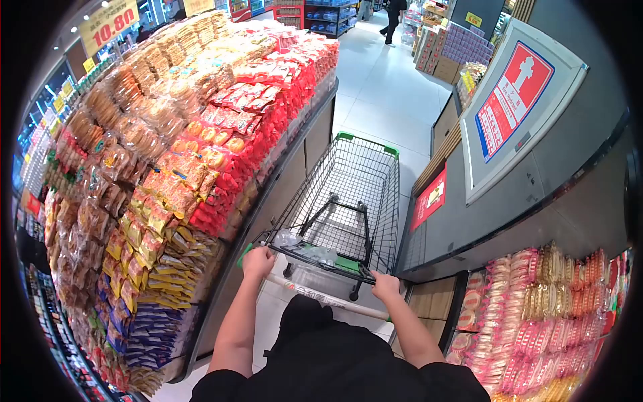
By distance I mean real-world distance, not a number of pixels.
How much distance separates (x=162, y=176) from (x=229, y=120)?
29.7cm

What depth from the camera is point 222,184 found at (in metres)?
0.585

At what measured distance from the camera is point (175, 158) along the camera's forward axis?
531 mm

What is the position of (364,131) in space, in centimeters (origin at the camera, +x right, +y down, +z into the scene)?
(41.8, -76.1, 219.5)

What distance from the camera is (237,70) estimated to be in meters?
0.730

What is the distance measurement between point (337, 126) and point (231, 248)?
182.8 cm

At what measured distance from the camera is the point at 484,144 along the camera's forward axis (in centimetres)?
69.3

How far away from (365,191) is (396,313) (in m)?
0.835

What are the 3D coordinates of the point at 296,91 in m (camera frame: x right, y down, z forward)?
(-0.138, -0.490, 0.836)

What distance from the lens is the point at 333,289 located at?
1.401 metres

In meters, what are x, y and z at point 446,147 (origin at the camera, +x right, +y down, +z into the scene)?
(0.785, -0.338, 1.148)

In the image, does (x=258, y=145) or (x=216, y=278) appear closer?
(x=258, y=145)

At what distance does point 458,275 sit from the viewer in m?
0.842

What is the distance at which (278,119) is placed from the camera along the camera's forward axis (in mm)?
800

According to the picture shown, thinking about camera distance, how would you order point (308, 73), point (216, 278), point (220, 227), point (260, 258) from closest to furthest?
point (260, 258) < point (220, 227) < point (216, 278) < point (308, 73)

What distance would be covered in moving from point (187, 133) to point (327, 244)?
2.990 feet

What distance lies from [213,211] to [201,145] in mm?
229

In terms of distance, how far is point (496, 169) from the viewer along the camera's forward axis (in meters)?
0.565

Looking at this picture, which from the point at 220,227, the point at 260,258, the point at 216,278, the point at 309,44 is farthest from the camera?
the point at 309,44

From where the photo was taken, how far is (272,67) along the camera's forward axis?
75.8cm

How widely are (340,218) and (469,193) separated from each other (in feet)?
2.414

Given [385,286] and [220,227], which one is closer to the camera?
[385,286]

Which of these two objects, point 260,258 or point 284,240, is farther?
point 284,240
